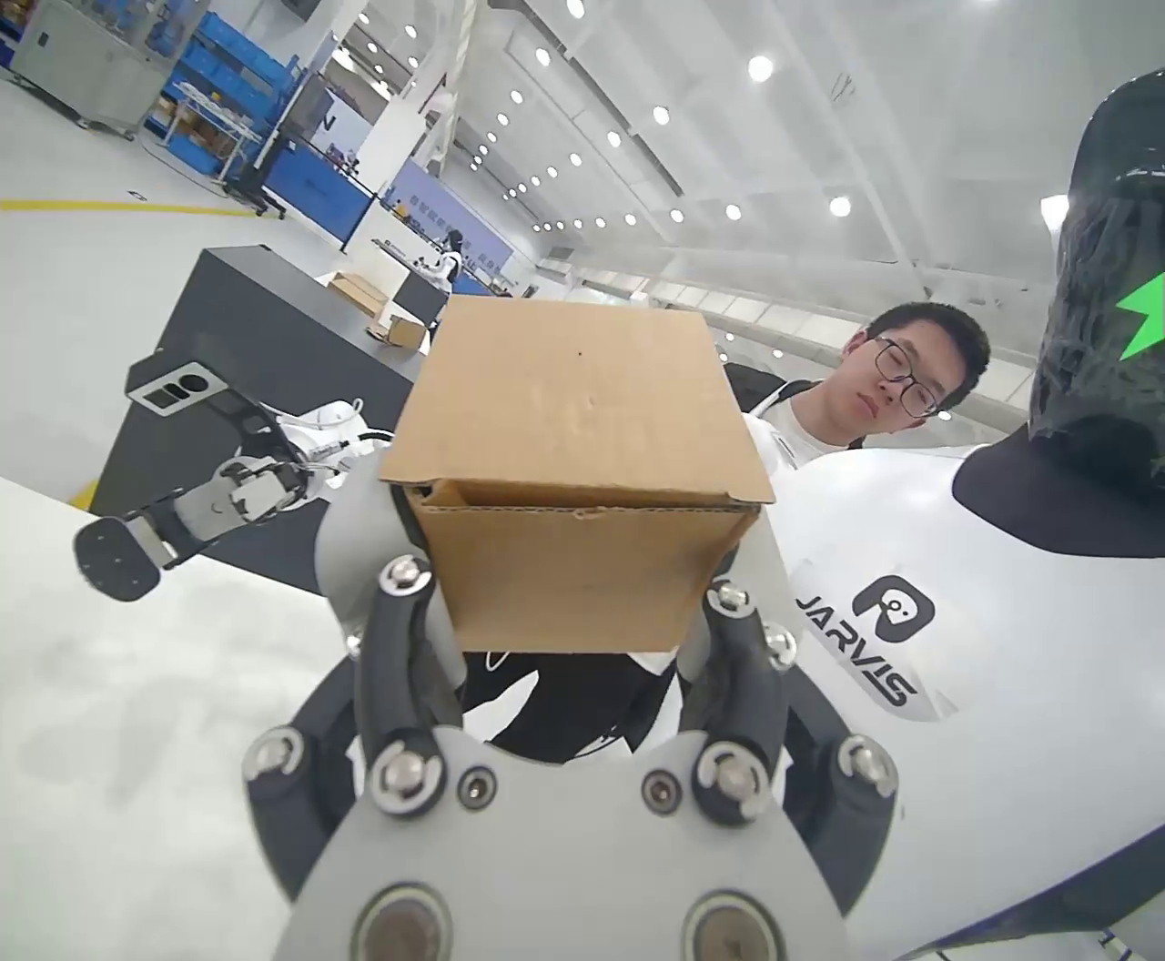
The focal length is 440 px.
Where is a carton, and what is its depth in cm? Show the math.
Pixel: (576, 461)
Opposite edges: (382, 467), (772, 494)
Size in the image = √((772 − 382)² + (494 − 467)²) = 391 px
Physical size ≈ 8.2 cm
Depth = focal length × physical size ÷ size in the image = 440 × 8.2 ÷ 391 = 9.2 cm
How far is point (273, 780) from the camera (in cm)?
6.4
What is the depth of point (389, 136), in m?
5.906
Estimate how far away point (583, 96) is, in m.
5.837
